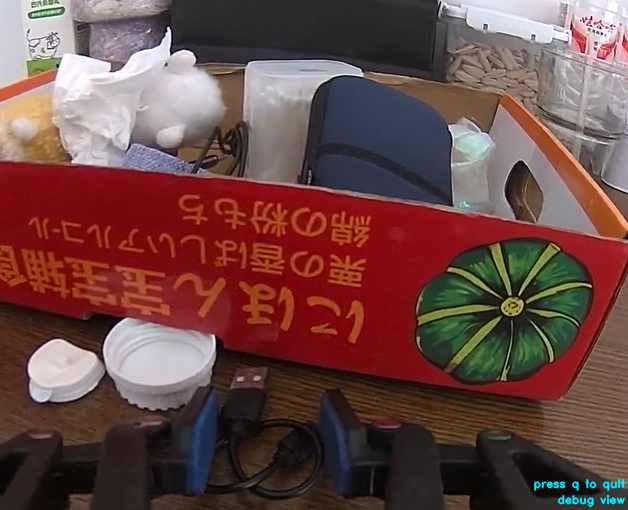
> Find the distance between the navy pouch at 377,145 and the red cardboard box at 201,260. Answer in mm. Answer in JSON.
{"result_mm": 95}
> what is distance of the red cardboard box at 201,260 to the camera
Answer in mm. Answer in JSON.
{"result_mm": 162}
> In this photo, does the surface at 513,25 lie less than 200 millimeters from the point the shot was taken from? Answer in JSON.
{"result": false}
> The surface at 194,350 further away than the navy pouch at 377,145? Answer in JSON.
{"result": false}
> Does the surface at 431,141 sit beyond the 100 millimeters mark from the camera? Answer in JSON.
{"result": true}
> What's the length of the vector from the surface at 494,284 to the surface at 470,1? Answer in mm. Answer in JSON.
{"result_mm": 445}
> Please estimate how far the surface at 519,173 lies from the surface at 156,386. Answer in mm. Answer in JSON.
{"result_mm": 220}
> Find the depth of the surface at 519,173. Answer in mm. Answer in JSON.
{"result_mm": 267}
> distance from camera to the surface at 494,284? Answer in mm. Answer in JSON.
{"result_mm": 150}
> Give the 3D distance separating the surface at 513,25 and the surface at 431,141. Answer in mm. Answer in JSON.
{"result_mm": 233}
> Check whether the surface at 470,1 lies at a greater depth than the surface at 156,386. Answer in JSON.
{"result": true}
